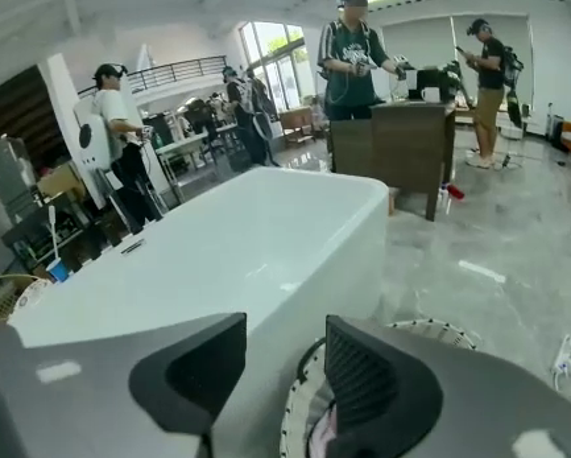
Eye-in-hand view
- wooden desk in frame: 1
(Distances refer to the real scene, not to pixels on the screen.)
- est. distance the spot at column 102, row 214 to the spot at column 115, row 221: 21.9 cm
- d_depth(the spot at column 255, row 118, the spot at column 329, row 272): 213.7 cm
